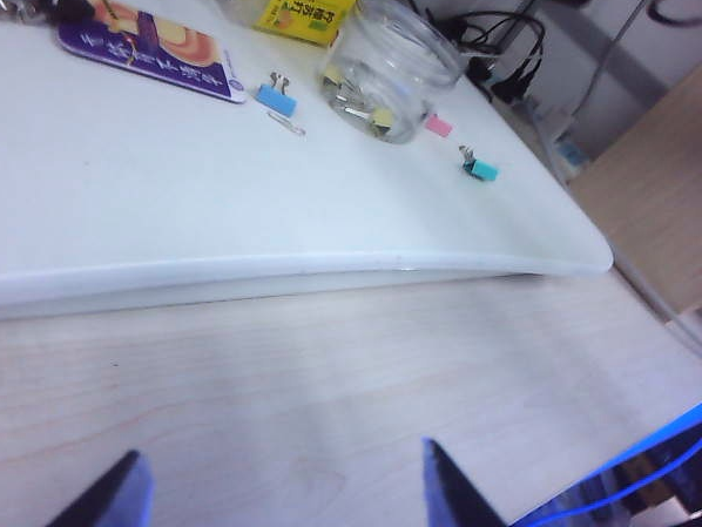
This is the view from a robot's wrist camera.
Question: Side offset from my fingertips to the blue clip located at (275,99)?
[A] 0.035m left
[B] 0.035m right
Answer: A

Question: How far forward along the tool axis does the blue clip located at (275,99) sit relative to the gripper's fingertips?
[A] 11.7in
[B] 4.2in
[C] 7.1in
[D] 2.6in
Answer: A

